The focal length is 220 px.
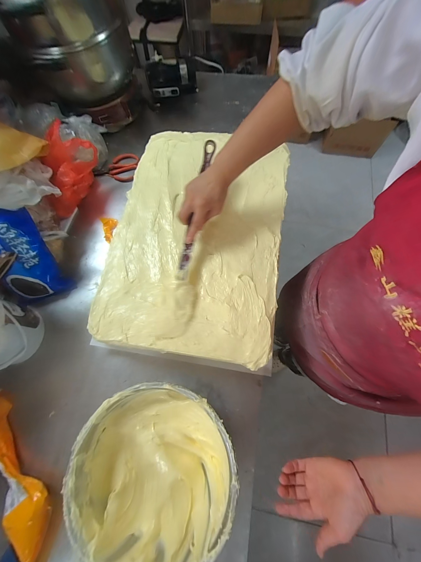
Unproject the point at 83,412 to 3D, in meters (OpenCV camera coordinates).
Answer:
(-0.260, 0.271, 0.452)

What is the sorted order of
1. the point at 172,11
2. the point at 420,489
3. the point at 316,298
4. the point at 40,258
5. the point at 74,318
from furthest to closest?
1. the point at 172,11
2. the point at 74,318
3. the point at 40,258
4. the point at 316,298
5. the point at 420,489

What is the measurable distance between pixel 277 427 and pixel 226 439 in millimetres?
926

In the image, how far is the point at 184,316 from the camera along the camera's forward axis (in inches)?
16.43

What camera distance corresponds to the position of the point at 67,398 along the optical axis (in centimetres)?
47.0

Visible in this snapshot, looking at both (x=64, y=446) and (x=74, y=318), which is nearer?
(x=64, y=446)

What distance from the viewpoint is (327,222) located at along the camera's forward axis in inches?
56.72

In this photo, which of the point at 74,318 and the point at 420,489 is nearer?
the point at 420,489

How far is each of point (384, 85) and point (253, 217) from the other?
0.282m

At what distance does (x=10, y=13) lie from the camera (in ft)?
1.338

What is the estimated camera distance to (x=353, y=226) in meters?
1.423

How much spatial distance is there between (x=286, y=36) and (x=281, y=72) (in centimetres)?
133.8

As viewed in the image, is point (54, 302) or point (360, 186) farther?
point (360, 186)

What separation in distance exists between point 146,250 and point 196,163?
25.3cm

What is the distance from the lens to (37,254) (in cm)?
47.0

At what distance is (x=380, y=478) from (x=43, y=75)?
0.964 meters

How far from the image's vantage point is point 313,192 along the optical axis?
1.415 m

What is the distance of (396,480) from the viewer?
282 millimetres

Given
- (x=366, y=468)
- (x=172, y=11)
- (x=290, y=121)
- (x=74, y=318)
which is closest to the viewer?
(x=366, y=468)

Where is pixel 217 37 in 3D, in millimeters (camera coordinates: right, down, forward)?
(44, -1571, 1422)

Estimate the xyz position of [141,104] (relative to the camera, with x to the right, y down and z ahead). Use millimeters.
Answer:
(-219, -560, 698)

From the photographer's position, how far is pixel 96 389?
1.538 feet

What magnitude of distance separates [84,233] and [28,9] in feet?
1.387
